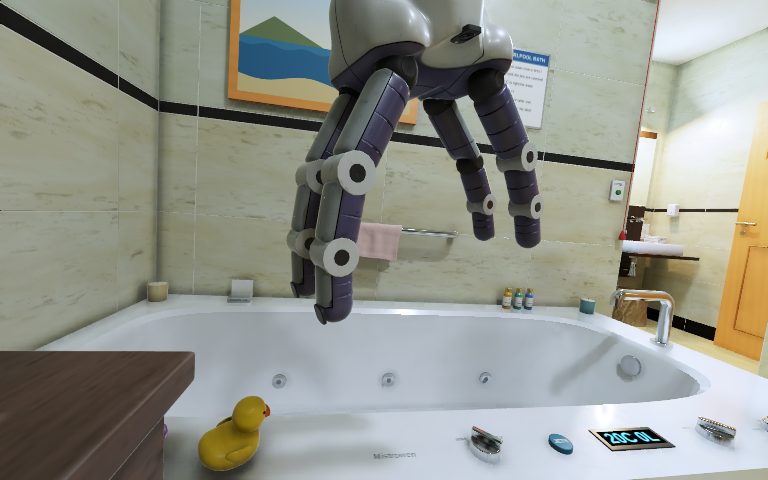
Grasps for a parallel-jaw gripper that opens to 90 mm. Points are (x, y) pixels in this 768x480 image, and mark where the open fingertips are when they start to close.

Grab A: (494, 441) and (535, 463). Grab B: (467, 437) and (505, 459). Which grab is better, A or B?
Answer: B

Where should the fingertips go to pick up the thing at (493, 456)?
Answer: [[467, 436], [504, 462]]

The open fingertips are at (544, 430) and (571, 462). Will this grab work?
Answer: Yes

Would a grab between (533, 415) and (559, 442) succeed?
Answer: No

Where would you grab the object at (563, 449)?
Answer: [[553, 430], [568, 463]]

